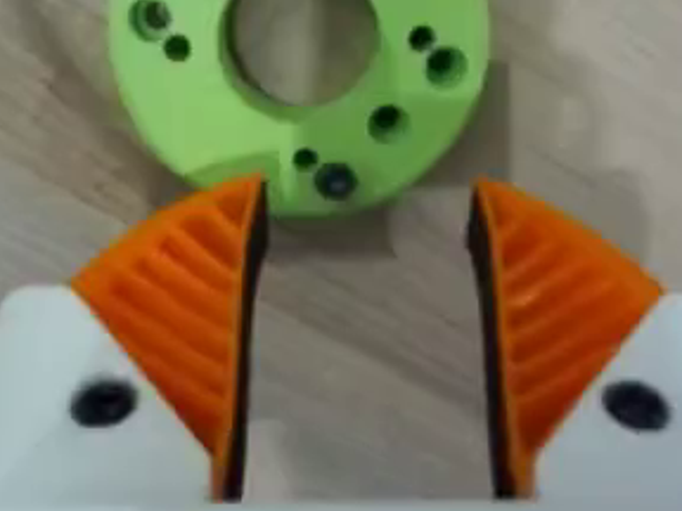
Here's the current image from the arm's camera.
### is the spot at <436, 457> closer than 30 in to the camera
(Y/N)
Y

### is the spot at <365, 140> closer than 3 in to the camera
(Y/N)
N

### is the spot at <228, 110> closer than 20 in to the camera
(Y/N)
Y

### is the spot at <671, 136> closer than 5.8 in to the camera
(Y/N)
N

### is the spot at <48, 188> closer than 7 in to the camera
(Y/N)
N

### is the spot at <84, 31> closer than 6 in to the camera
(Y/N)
N

